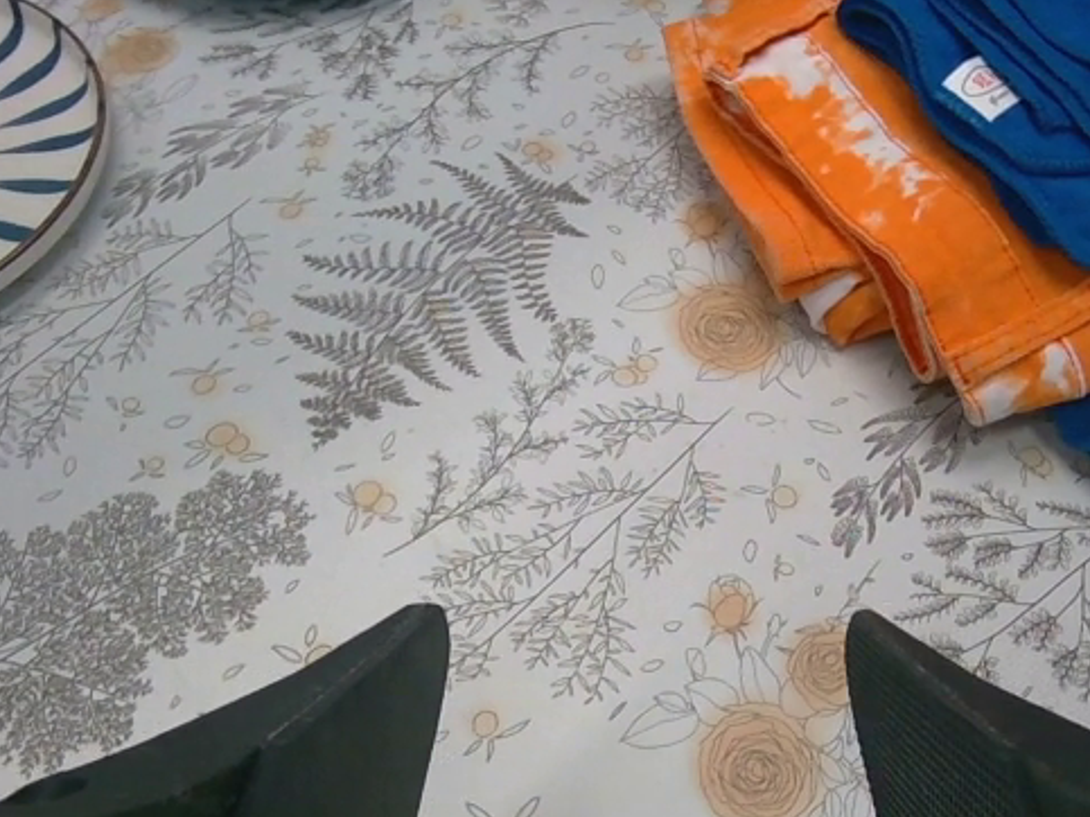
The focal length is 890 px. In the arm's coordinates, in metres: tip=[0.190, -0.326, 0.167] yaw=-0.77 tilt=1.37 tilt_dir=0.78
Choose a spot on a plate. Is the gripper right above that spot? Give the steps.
Plate: at (25, 125)
Where the gripper would land: (600, 794)
Error right in the picture ≈ -0.248 m
Error up in the picture ≈ 0.262 m
Picture right, in the arm's axes = (cos(yaw), sin(yaw)) = (cos(-0.77), sin(-0.77)) = (0.718, -0.696)
Picture up, in the arm's axes = (-sin(yaw), cos(yaw)) = (0.696, 0.718)
Move = error right × picture right + error up × picture up = -0.248 × (0.718, -0.696) + 0.262 × (0.696, 0.718) = (0.004, 0.361) m
Target = tip + move = (0.190, -0.326) + (0.004, 0.361) = (0.194, 0.035) m
Distance to move = √(0.004² + 0.361²) = 0.361 m
Lined up (within 0.02 m)? 0.361 ≥ 0.02, so no
